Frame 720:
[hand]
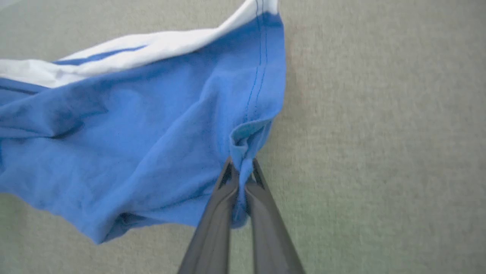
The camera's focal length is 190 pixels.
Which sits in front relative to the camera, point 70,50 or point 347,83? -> point 347,83
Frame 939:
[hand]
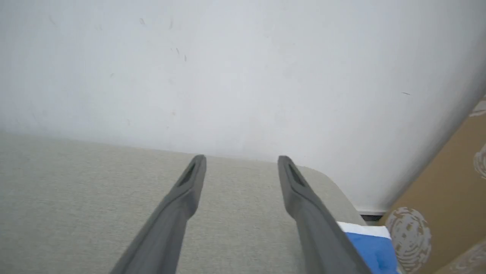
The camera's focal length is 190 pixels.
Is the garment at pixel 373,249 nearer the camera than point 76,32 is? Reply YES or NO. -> YES
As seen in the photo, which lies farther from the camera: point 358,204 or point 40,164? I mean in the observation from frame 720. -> point 40,164
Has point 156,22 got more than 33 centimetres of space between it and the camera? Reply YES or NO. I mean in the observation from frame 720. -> NO
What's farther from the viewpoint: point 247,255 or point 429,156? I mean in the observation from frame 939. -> point 429,156
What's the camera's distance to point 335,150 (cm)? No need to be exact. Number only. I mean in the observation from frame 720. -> 12
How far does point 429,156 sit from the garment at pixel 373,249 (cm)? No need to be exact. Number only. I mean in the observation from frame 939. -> 69
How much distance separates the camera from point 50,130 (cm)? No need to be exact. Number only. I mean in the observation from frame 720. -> 14
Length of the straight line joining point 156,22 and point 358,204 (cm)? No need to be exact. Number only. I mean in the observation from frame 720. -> 23
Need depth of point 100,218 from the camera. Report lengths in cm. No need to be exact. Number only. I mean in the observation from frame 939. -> 25
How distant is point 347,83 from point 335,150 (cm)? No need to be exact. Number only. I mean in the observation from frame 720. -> 5
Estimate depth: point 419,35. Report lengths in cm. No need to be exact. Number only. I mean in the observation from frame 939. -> 46
